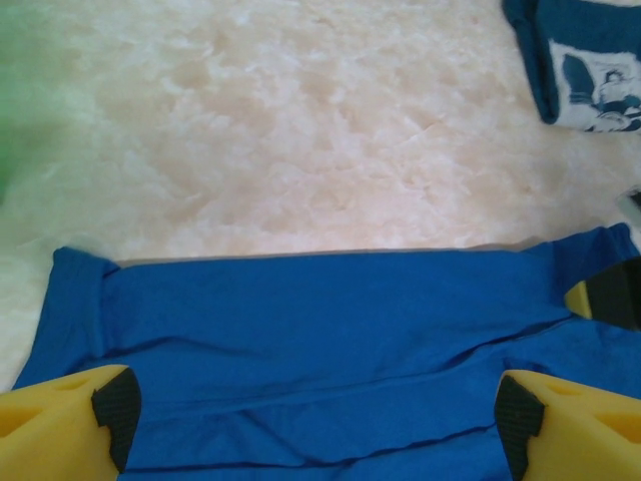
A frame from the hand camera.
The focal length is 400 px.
The actual distance between point 478,89 and point 437,246 is close to twenty-three centimetres.
Seen from the camera, point 75,454 lies at a depth of seven centimetres.
The nearer to the camera, of point 97,386 and point 509,272, is point 97,386.
In the depth comparison of point 169,153 and point 478,89, the closer one is point 169,153.
In the real scene, point 169,153 and point 509,272 are separated by thirty-five centimetres, point to point.
Point 542,167 is at a depth of forty-eight centimetres.
Point 437,246 lies at roughly forty centimetres from the camera.
